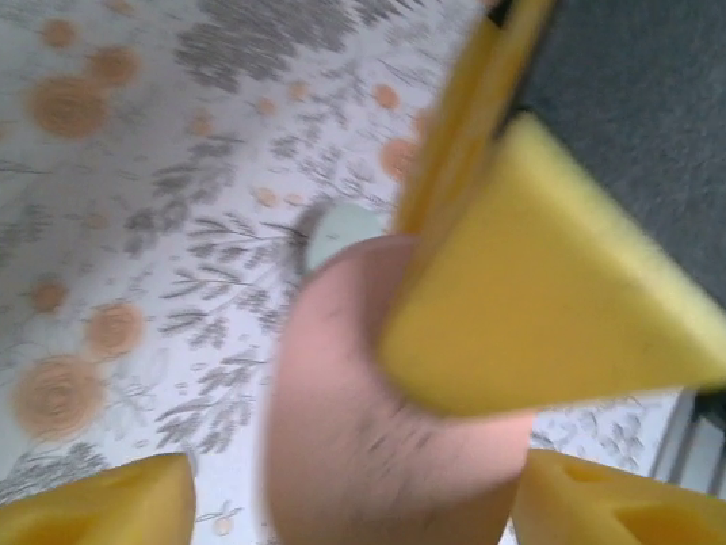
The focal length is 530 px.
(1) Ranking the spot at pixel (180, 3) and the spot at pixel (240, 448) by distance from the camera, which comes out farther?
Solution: The spot at pixel (180, 3)
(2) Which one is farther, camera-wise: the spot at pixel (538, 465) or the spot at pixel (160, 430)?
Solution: The spot at pixel (160, 430)
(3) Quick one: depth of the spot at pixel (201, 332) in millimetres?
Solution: Around 288 millimetres
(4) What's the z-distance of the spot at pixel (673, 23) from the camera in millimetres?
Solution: Around 48 millimetres
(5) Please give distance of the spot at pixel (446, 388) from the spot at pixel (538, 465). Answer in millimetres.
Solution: Around 24 millimetres
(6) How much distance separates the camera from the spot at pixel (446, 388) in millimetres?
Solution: Around 70 millimetres
